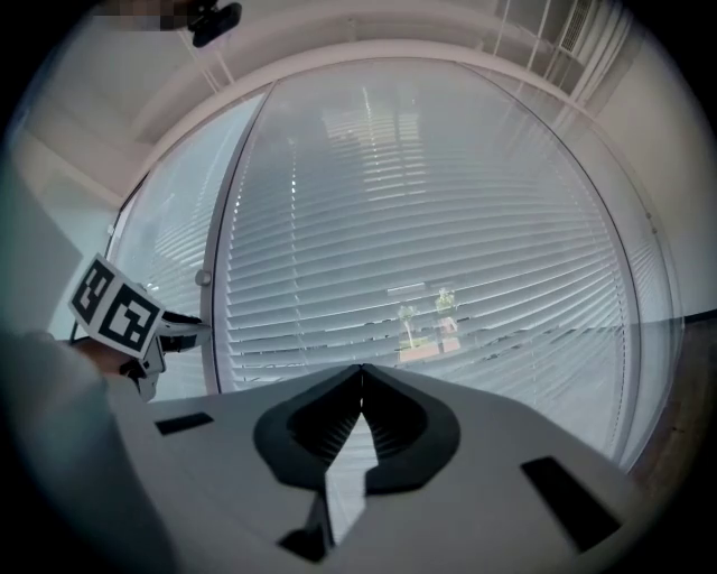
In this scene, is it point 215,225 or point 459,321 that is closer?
point 459,321

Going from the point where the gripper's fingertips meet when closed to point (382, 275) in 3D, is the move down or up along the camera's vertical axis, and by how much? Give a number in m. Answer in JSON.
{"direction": "up", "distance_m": 0.066}

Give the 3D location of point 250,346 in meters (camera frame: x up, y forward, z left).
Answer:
(-0.107, 0.250, 0.186)

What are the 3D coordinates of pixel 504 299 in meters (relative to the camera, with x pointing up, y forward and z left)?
(-0.025, 0.216, -0.227)

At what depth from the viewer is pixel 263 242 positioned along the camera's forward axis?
0.968ft

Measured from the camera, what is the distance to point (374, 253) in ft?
0.85

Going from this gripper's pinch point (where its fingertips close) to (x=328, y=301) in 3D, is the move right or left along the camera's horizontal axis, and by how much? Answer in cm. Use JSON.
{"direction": "left", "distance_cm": 3.9}

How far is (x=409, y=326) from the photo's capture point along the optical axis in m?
0.23

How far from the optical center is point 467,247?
0.798ft

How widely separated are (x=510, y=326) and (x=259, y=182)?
58.1 centimetres

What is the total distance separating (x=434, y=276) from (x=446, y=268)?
0.079 ft

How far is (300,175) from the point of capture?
0.32 meters

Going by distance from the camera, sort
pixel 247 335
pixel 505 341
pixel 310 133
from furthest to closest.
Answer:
pixel 310 133 → pixel 247 335 → pixel 505 341

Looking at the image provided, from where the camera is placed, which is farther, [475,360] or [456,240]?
[456,240]

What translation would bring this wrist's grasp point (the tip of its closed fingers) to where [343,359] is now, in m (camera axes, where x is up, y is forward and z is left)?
(-0.055, 0.123, 0.016)

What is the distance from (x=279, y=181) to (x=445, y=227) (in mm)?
358

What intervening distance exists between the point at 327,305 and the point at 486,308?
24.1cm

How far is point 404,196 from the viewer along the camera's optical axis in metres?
0.28

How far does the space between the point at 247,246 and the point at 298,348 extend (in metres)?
0.23

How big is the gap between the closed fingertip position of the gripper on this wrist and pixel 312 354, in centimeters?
15.4

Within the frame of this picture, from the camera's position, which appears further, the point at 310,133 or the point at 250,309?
the point at 310,133

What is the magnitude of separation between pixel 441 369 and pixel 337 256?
0.754 feet

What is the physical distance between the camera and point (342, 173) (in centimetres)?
30.8

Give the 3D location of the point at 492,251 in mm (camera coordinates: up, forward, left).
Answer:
(54, 236, -220)

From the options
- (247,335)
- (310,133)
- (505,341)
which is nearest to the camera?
(505,341)

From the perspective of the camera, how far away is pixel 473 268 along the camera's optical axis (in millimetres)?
235

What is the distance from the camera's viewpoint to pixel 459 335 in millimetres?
216
